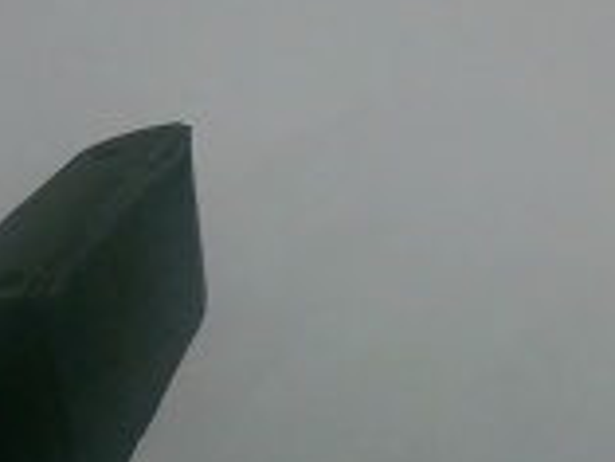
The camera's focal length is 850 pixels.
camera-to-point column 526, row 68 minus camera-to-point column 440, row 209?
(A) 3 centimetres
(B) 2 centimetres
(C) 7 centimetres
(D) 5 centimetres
A
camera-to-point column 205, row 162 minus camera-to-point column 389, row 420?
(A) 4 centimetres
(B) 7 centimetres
A
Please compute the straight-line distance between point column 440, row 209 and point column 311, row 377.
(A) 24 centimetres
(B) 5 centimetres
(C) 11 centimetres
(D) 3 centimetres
B
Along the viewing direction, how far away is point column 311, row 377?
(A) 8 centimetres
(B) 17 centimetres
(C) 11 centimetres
B
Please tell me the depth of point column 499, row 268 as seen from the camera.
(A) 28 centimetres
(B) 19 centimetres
B
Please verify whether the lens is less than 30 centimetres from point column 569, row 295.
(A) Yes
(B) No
A
